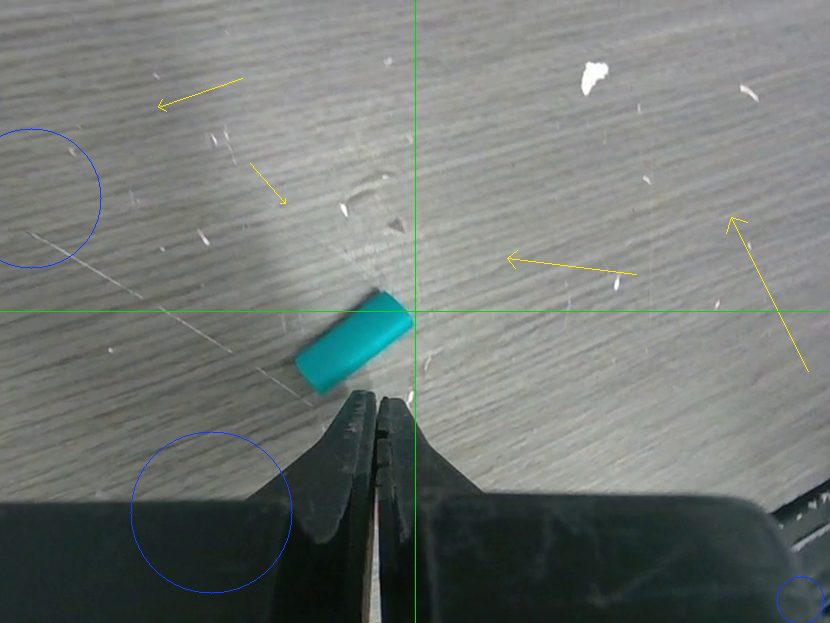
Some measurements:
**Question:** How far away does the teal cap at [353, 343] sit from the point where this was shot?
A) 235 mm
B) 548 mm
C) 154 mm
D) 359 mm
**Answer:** C)

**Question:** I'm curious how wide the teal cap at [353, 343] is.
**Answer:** 12 mm.

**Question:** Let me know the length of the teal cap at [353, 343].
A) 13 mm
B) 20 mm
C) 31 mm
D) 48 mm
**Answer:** C)

